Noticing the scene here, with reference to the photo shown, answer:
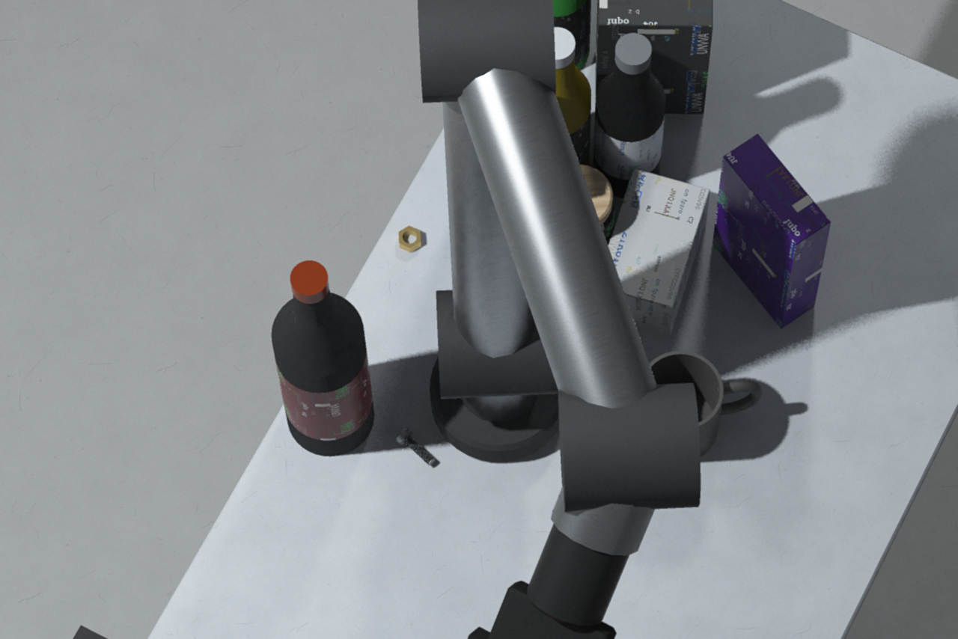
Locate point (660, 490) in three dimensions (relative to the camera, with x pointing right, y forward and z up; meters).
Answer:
(0.130, 2.393, -0.122)

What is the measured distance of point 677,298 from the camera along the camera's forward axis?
289.3 centimetres

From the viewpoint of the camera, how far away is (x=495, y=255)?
2622mm

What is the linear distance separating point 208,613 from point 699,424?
1.460 ft

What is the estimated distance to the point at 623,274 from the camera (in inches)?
113.34

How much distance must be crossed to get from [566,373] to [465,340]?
0.341 m

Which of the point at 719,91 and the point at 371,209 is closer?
the point at 719,91

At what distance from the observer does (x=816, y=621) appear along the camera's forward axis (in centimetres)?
282.6

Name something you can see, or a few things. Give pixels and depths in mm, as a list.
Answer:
- bottle (629,116): 2840 mm

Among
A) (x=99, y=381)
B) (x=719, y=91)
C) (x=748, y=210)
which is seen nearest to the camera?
(x=748, y=210)

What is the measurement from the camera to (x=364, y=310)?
2942mm

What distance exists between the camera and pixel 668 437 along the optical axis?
2382 millimetres

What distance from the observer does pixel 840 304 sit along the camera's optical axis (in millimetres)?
2937

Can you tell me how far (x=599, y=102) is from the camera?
9.366 feet

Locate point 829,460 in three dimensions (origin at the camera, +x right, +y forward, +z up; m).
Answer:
(0.301, 2.881, -0.121)

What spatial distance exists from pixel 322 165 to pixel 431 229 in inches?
37.79

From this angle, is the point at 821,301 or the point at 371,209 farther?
the point at 371,209

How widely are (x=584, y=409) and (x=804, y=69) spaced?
0.729m
